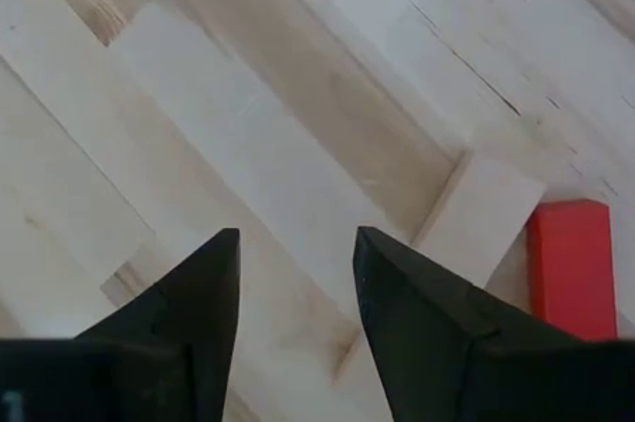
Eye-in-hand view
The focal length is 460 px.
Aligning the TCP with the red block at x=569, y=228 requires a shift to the right.
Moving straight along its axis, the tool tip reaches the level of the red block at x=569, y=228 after 0.056 m.
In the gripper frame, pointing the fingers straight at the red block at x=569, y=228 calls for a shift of 0.107 m to the right and 0.023 m down.
